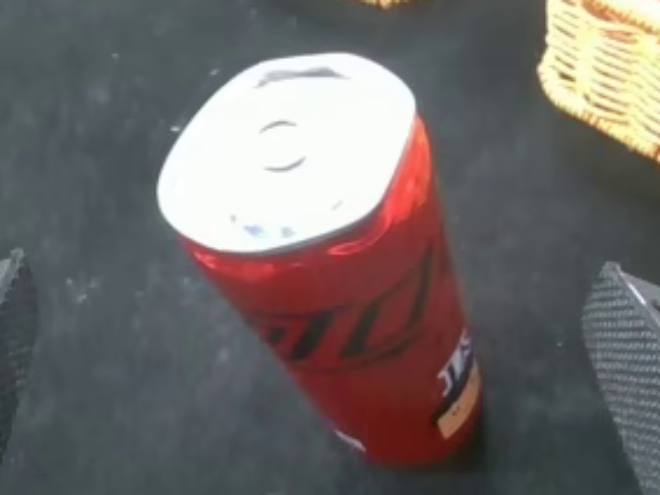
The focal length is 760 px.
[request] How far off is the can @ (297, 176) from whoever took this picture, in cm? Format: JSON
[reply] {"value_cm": 15.7}
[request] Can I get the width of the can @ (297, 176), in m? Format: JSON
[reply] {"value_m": 0.053}
